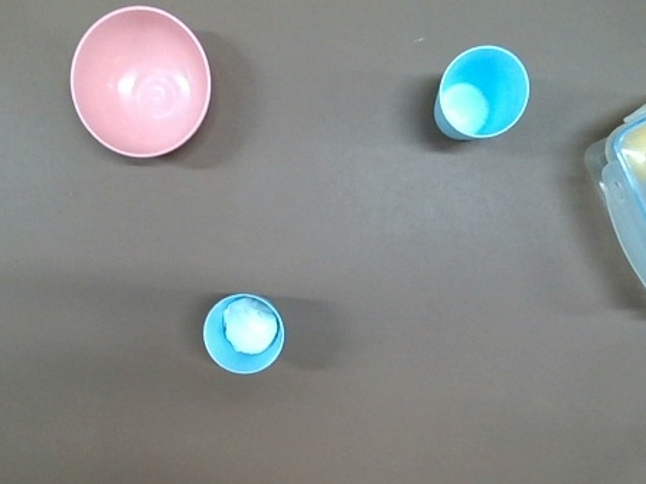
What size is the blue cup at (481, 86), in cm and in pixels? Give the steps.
True size: about 8.5 cm
Endpoints: (481, 46), (481, 137)
Size in pixels = 137 - 46 = 91 px
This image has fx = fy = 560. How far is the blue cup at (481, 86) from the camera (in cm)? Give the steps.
Depth = focal length * true size / size in pixels = 560 * 8.5 / 91 = 52.3 cm
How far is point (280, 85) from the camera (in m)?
0.563
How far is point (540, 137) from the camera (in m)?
0.557
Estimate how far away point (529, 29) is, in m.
0.539
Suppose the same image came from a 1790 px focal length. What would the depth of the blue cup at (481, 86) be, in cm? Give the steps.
Depth = focal length * true size / size in pixels = 1790 * 8.5 / 91 = 167.2 cm
